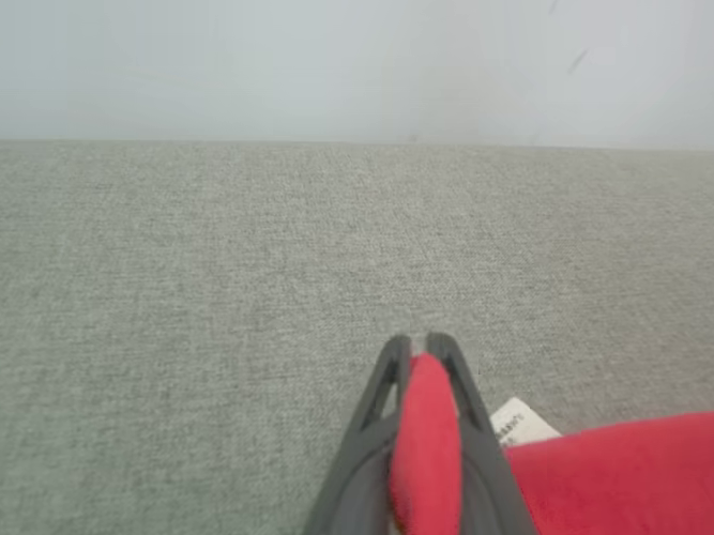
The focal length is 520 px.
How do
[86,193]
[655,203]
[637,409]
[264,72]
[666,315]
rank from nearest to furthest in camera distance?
[637,409] < [666,315] < [86,193] < [655,203] < [264,72]

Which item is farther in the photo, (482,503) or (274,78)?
(274,78)

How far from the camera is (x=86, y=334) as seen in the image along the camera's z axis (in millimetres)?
135

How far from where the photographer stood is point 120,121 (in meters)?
0.36

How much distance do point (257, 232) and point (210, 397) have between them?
0.07m

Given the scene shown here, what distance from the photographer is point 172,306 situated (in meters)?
0.14

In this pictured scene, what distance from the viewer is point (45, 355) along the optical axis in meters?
0.13

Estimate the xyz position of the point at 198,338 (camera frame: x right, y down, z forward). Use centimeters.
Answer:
(-4.0, 1.8, 13.7)

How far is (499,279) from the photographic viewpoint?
0.17m

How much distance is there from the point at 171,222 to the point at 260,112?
213mm

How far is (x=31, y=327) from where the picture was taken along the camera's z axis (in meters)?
0.14

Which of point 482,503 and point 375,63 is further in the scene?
point 375,63

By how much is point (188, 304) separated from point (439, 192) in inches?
4.47

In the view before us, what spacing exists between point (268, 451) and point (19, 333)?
0.231 feet

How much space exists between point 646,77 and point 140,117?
366 mm

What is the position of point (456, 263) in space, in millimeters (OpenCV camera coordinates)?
(34, -1, 174)

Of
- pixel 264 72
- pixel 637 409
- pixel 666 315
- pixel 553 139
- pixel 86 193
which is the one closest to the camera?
pixel 637 409

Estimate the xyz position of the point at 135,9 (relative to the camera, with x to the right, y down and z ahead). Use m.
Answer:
(-0.125, -0.146, 0.328)

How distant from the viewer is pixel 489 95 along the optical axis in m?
0.39

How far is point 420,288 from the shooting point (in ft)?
0.53

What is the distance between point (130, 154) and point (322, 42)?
0.18 meters

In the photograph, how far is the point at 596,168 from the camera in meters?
0.26

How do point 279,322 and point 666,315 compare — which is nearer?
point 279,322
